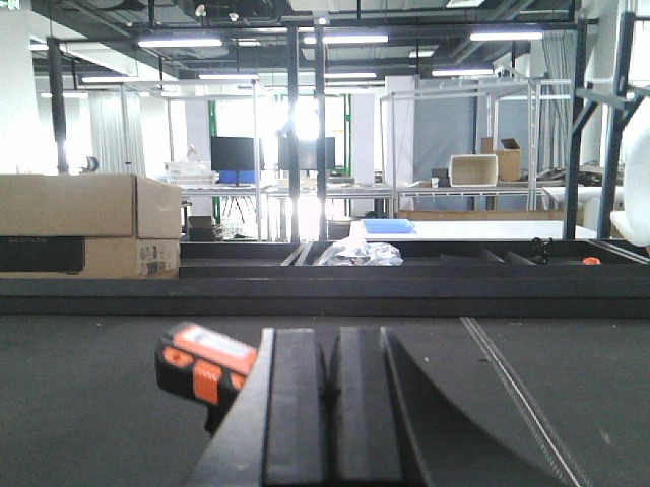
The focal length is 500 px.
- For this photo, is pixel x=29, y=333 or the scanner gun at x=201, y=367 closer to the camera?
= scanner gun at x=201, y=367
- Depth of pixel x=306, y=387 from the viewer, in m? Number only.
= 0.090
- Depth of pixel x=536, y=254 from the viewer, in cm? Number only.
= 188.2
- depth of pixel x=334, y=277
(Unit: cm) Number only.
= 125.6
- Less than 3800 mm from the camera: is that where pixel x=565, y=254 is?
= yes
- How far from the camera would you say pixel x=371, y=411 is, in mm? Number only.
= 84
